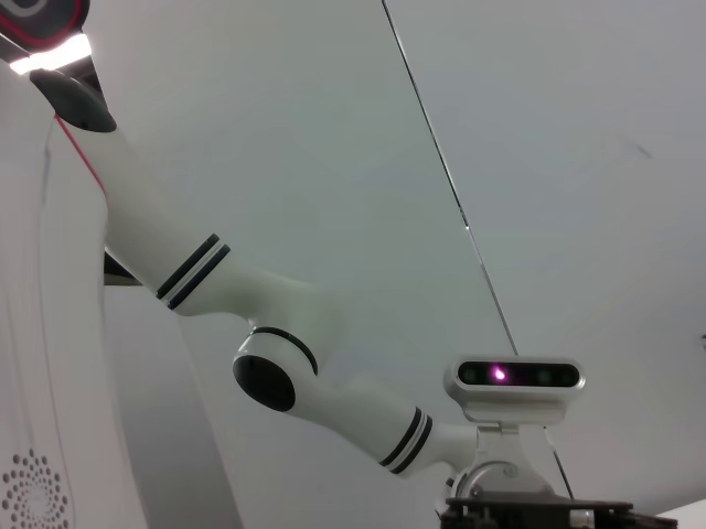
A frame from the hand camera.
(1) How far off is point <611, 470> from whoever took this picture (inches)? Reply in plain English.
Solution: Depth: 33.7 inches.
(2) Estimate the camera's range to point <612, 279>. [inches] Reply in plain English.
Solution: Close to 34.8 inches.
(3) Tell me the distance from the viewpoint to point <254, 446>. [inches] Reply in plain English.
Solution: That's 34.1 inches.
